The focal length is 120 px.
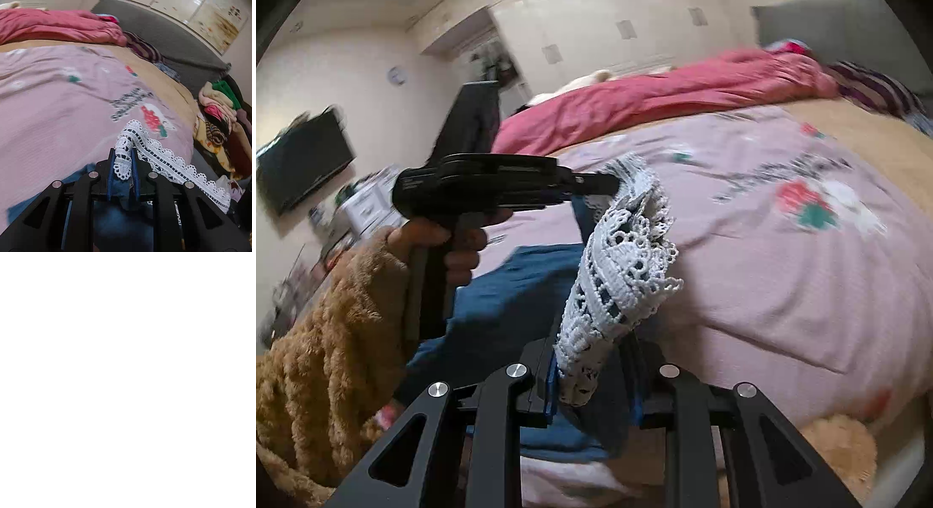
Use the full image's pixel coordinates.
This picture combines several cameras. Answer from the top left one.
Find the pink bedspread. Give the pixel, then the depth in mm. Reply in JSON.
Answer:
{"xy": [45, 116], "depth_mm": 180}

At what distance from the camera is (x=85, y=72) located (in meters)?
0.317

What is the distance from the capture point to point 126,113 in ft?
0.983

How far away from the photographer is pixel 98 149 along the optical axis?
202 mm

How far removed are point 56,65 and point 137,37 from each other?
120.9 centimetres

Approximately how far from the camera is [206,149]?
74.7 cm

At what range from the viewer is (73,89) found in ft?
0.855

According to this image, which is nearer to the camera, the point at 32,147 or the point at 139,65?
the point at 32,147

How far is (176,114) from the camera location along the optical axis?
0.459m

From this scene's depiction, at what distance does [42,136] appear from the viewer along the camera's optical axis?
159mm

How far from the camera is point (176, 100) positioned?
1.986 ft

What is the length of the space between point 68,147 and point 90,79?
21.7 cm

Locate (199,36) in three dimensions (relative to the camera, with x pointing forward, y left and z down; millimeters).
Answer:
(969, -944, -1117)

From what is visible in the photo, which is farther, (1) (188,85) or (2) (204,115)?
(1) (188,85)

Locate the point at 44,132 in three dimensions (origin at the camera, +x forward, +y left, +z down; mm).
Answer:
(165, 135, 12)

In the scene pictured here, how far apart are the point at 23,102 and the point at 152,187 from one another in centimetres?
24.8

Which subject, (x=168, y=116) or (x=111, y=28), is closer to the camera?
(x=168, y=116)

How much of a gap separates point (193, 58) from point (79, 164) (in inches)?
56.93

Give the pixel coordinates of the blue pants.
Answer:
(120, 219)
